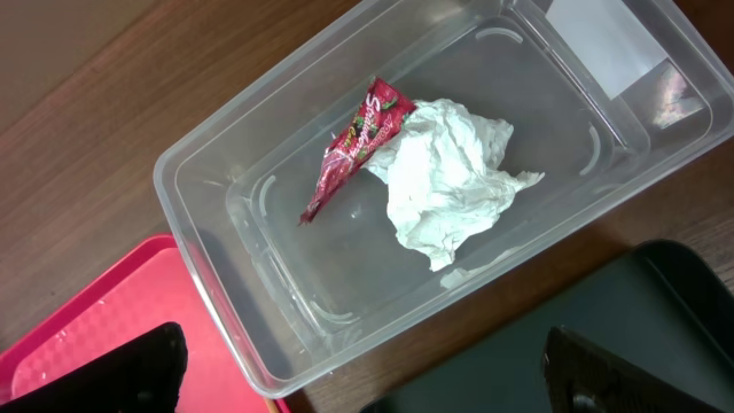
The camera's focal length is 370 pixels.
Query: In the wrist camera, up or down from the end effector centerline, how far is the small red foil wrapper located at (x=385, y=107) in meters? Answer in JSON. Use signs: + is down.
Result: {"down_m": -0.019}
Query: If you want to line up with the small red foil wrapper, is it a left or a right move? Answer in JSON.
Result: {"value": "right"}
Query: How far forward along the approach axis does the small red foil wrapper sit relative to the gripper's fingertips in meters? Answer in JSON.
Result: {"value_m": 0.229}
